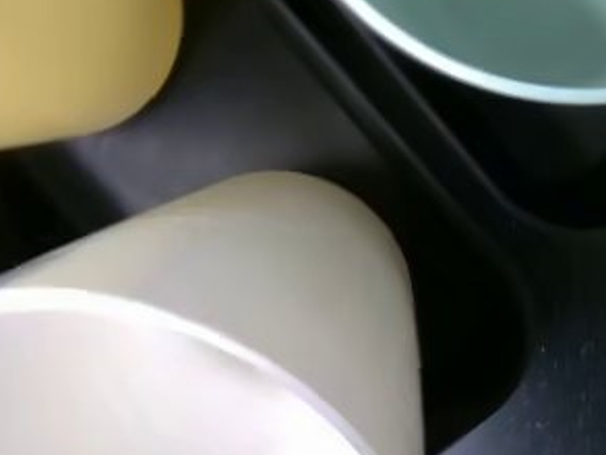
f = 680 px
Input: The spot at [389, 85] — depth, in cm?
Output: I'd say 16.3 cm.
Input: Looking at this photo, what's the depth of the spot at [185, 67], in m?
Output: Close to 0.172 m.
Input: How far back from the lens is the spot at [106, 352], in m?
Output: Depth: 0.126 m.
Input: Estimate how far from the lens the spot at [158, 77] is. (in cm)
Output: The depth is 16.2 cm.
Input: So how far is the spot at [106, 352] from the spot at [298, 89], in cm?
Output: That's roughly 7.7 cm.
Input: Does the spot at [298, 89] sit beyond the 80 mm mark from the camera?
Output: Yes
